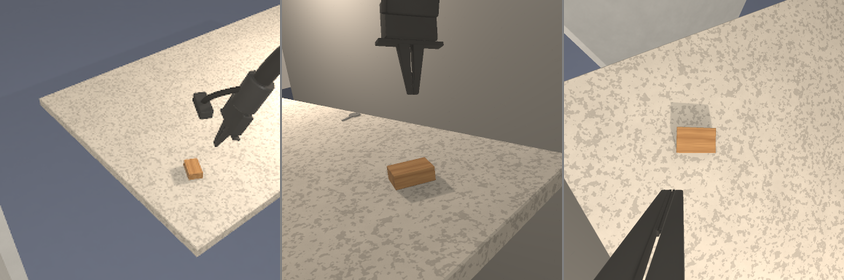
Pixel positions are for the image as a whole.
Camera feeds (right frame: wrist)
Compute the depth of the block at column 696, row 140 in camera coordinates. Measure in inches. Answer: around 7.6 in
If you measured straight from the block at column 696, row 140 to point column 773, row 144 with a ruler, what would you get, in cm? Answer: around 14.4 cm
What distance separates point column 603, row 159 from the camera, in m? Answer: around 0.193 m
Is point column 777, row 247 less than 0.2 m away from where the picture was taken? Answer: no
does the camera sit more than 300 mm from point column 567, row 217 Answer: yes
